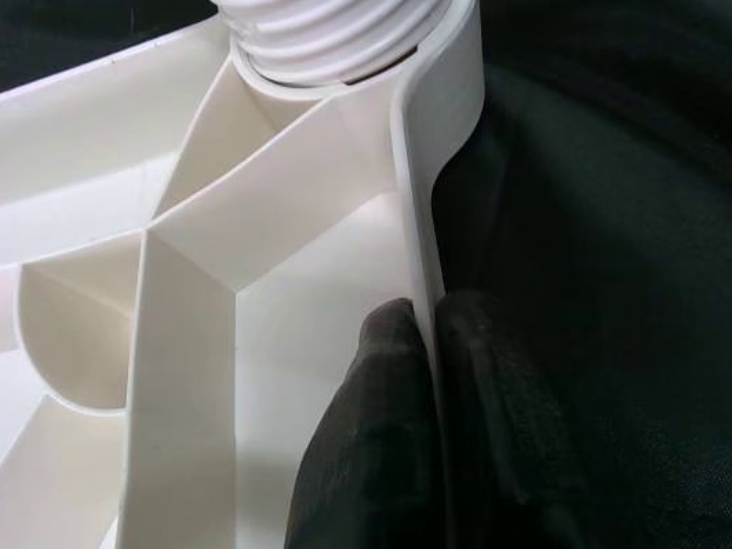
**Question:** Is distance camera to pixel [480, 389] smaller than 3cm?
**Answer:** No

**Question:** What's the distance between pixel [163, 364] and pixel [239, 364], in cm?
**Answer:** 2.2cm

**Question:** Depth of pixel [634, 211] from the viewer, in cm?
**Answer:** 11.2cm

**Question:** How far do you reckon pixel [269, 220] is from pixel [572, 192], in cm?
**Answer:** 6.9cm

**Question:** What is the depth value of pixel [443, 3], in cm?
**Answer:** 11.4cm

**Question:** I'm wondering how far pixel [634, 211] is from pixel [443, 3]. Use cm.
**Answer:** 5.7cm

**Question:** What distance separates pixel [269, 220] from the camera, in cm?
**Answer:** 13.6cm

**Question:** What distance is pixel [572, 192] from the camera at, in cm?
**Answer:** 11.7cm

